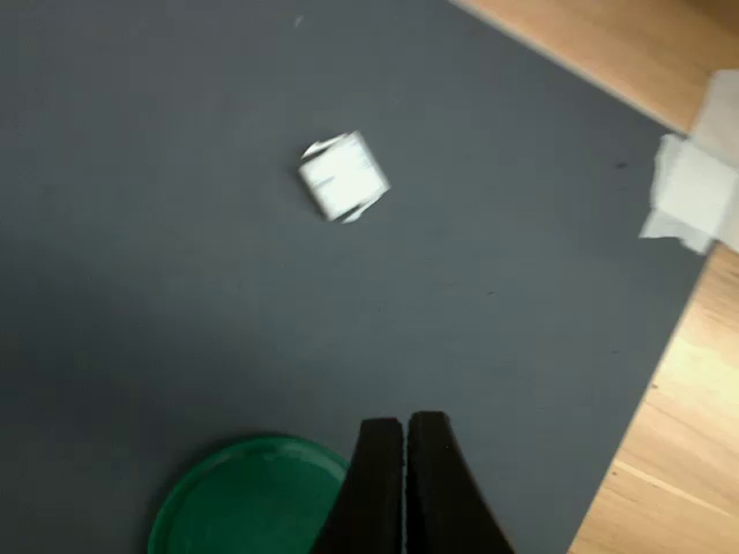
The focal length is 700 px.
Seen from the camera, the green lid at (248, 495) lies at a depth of 26.1 centimeters.
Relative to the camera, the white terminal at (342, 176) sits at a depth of 25.5 centimeters.
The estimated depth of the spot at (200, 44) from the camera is 25.1 centimeters.
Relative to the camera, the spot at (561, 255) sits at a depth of 28.6 centimeters.
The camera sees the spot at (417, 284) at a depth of 27.3 centimeters.
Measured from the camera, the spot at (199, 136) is 25.2 centimeters away.
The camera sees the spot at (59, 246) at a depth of 24.3 centimeters.
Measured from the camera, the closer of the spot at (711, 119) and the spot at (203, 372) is the spot at (203, 372).
